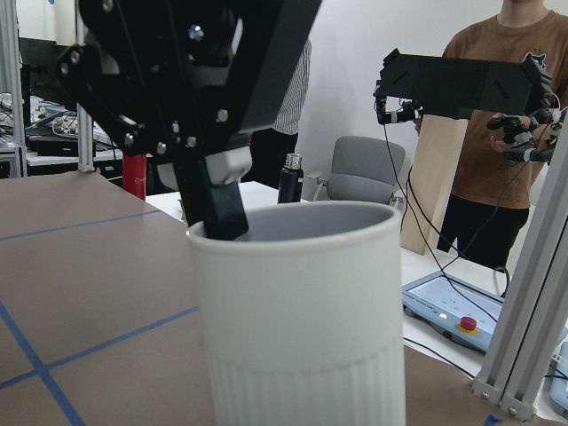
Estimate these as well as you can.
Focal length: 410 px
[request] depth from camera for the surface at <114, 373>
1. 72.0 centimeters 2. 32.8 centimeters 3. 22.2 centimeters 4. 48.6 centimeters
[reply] 4
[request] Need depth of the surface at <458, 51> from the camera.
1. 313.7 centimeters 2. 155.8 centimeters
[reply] 2
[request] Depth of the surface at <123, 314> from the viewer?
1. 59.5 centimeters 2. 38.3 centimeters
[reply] 1
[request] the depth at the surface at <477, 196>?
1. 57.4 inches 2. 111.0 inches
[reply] 1
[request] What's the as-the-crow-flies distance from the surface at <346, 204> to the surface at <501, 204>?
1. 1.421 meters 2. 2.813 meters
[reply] 1
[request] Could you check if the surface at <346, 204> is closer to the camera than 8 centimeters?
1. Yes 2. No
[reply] 2
